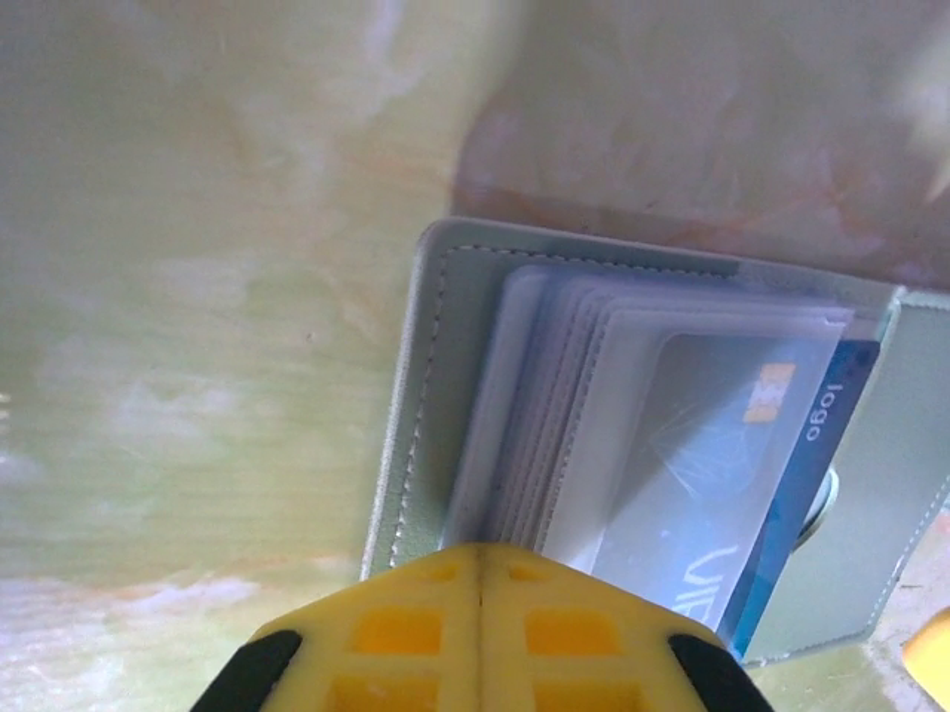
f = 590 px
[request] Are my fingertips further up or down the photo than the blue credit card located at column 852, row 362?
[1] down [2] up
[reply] [1]
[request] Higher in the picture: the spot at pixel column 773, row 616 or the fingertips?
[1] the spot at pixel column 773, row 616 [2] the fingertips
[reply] [2]
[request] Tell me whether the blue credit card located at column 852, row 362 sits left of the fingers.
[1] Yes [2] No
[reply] [2]
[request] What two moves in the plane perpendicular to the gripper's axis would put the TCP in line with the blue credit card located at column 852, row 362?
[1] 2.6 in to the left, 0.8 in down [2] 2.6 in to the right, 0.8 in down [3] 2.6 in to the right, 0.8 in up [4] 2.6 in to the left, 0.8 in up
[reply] [3]
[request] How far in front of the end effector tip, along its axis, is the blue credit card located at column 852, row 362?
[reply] 0.9 in.
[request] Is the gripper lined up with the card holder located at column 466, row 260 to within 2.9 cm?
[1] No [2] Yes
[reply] [1]
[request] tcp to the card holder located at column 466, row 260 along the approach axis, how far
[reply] 0.3 in.
